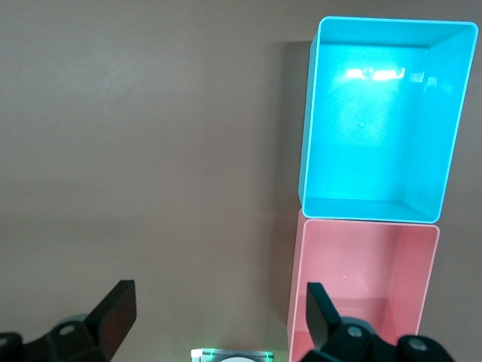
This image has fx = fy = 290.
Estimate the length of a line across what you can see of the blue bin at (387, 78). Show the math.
Physical size ≈ 32.4 cm
Edge pixels: (378, 219), (395, 19)
Size in pixels = √((395 − 378)² + (219 − 19)²) = 201 px
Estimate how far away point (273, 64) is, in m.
0.547
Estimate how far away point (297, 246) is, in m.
0.592
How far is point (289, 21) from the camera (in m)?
0.531
